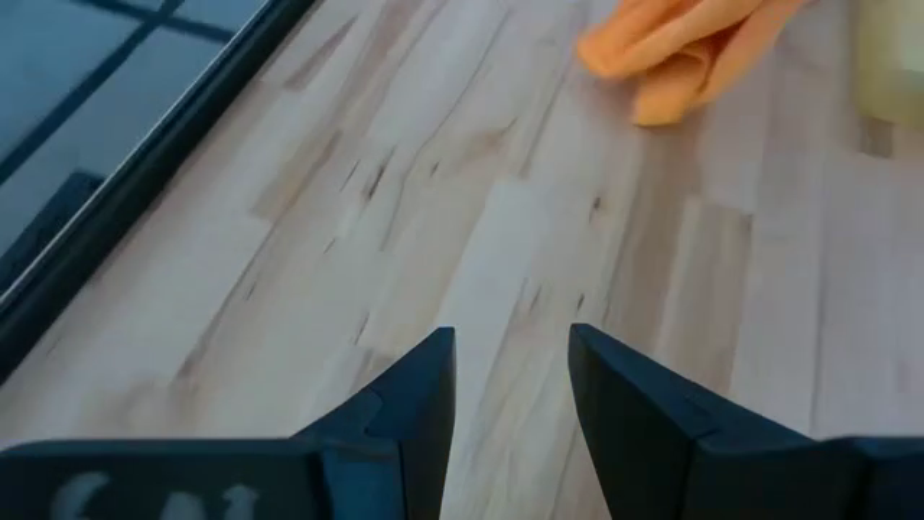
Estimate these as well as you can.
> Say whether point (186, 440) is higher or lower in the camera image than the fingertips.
Lower.
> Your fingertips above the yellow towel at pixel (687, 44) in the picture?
No.
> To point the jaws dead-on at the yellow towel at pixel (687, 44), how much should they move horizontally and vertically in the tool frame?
5.5 in right; 3.5 in up.
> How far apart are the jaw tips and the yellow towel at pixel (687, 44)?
12.0 in.
